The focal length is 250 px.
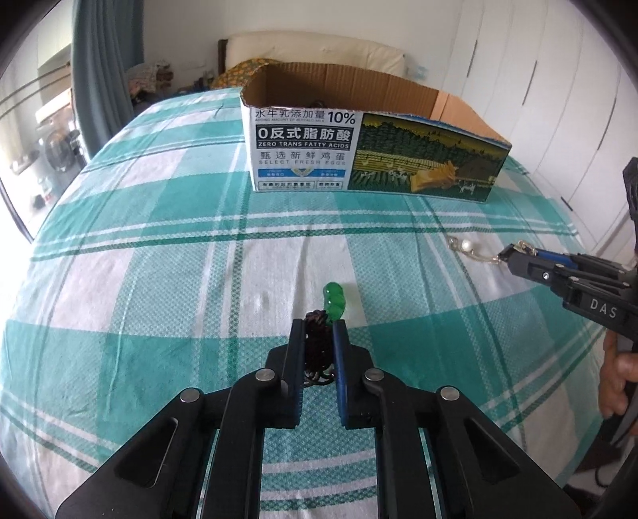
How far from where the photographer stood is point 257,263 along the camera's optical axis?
164 mm

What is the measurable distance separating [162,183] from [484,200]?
0.38 meters

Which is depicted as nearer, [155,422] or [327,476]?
[155,422]

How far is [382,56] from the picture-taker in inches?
65.34

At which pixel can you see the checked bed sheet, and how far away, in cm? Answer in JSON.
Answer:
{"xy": [159, 279], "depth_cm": 14.7}

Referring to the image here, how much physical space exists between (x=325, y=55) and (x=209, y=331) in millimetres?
2392

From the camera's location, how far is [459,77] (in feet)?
5.69

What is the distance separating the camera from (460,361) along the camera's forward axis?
13.0 centimetres

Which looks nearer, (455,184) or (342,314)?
(342,314)

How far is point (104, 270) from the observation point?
0.14m

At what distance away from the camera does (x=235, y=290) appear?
0.490 ft

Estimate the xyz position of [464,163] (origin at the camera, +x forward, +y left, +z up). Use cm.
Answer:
(20.4, -15.1, 10.3)

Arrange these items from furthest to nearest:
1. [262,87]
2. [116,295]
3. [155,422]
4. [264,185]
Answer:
[262,87]
[264,185]
[116,295]
[155,422]

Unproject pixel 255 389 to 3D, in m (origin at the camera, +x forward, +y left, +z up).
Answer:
(0.069, 0.019, -0.039)

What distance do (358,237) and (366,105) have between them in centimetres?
27.0

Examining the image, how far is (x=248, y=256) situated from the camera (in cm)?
16.7

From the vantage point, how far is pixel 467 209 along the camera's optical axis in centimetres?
23.4

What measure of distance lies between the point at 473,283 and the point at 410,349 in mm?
87
